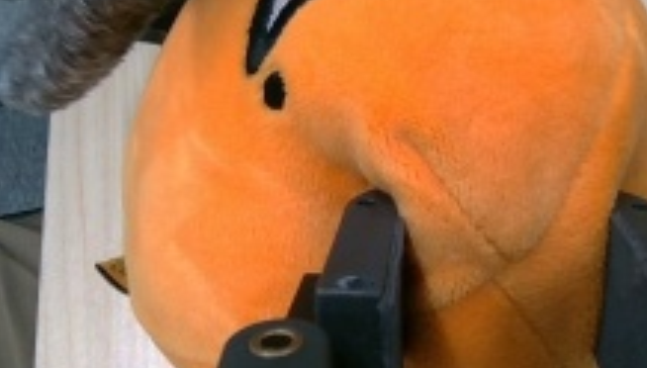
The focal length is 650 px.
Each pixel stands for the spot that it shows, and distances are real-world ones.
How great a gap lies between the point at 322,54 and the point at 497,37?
25 millimetres

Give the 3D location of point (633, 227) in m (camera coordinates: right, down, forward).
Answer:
(0.041, 0.006, 0.081)

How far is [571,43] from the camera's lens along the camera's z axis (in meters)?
0.087

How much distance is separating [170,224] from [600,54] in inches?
2.74

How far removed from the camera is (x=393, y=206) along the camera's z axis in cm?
8.9

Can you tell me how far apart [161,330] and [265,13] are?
0.053 meters

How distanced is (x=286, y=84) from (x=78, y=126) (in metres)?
0.179

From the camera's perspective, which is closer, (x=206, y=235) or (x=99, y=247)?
(x=206, y=235)

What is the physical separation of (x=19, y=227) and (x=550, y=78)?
1.058 ft

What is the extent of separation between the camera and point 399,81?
0.287ft

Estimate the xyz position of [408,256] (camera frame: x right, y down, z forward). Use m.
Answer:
(0.012, 0.010, 0.088)

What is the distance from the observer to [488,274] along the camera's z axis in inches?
3.34

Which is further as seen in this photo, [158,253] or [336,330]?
[158,253]

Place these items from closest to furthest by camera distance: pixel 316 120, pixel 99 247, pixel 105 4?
pixel 316 120 < pixel 105 4 < pixel 99 247

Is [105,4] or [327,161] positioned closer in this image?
[327,161]

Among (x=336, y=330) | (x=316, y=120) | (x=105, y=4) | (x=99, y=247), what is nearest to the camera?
(x=336, y=330)

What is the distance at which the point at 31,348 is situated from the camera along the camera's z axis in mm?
292

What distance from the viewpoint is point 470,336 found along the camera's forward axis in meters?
0.087

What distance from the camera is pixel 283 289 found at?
9.5 centimetres

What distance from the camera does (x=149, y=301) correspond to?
0.109m

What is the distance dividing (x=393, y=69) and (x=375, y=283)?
32 mm

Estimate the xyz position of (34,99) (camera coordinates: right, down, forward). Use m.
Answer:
(-0.064, -0.019, 0.159)

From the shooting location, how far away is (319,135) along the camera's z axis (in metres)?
0.093
